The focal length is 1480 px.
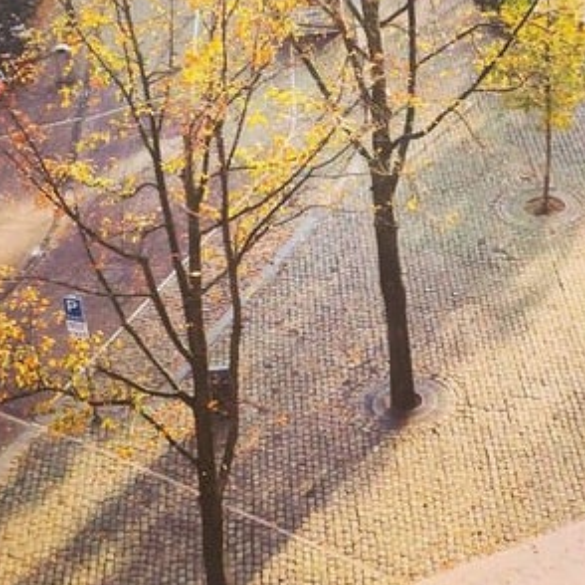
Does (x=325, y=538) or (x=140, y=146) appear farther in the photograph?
(x=140, y=146)

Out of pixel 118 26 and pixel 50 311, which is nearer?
pixel 118 26

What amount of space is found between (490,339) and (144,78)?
11997mm

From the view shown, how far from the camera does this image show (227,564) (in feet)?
75.0

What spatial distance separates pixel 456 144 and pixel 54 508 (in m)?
14.5

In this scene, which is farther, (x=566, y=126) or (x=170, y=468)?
(x=566, y=126)

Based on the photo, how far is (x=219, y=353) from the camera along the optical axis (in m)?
27.5

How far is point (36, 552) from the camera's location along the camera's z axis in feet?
76.3

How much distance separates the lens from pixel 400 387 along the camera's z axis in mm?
25428

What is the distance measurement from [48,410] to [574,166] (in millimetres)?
13443

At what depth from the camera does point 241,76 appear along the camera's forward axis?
63.5ft

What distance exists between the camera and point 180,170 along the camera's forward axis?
18543 mm

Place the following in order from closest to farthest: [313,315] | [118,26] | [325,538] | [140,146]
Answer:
1. [118,26]
2. [325,538]
3. [313,315]
4. [140,146]

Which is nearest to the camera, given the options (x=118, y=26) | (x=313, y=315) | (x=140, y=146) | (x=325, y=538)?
(x=118, y=26)

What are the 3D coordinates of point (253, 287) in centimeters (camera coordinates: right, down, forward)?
(-78, -11, 2962)

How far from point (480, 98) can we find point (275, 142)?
15811 millimetres

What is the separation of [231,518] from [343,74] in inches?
286

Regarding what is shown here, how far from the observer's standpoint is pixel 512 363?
26.7 m

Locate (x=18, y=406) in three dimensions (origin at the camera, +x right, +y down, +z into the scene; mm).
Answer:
(-4942, 2058, 26732)

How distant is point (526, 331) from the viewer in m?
27.5

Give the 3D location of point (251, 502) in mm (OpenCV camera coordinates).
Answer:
(-659, 3374, 23975)

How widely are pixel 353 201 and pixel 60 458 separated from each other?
400 inches

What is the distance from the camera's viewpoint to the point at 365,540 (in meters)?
23.0
